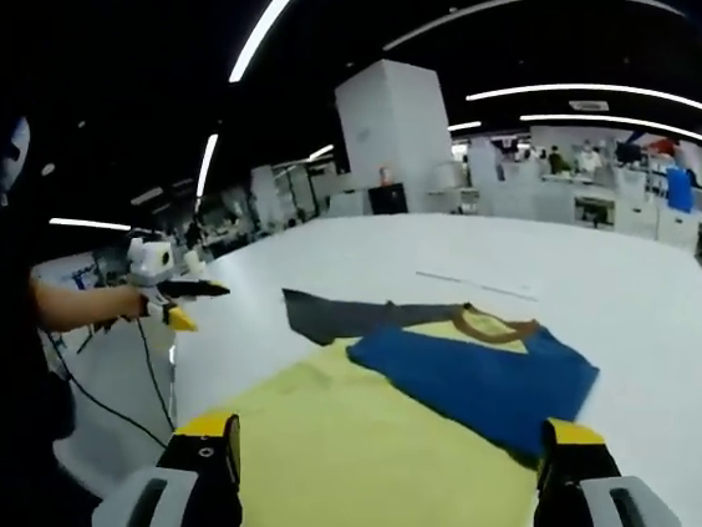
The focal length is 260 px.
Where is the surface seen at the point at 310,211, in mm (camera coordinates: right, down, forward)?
(-937, -1206, 5948)

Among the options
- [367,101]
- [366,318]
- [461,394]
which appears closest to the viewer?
[461,394]

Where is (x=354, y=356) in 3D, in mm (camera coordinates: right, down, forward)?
(3, 127, 344)

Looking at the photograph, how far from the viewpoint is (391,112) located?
2631 mm

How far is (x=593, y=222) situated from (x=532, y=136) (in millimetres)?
3375

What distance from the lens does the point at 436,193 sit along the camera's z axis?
108.77 inches

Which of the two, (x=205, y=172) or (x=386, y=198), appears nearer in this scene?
(x=386, y=198)

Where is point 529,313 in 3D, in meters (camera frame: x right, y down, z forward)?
(0.275, 0.070, 0.336)

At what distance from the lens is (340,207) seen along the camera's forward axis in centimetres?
199.6

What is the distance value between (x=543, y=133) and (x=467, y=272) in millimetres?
6507

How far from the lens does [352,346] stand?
1.199ft

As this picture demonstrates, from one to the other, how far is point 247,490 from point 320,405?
137 millimetres

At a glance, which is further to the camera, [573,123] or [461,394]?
[573,123]

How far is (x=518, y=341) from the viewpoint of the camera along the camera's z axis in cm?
28.1

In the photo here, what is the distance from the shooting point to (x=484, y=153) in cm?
210.5

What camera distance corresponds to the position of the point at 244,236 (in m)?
5.24

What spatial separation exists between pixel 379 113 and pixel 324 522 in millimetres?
3315

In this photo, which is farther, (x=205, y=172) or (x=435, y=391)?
(x=205, y=172)

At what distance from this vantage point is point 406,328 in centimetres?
38.8

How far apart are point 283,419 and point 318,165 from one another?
19.397 ft

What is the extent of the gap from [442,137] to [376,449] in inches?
140.76

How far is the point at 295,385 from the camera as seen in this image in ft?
1.05

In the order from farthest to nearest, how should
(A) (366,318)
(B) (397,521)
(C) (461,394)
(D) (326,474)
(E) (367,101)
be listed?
(E) (367,101) → (A) (366,318) → (C) (461,394) → (D) (326,474) → (B) (397,521)
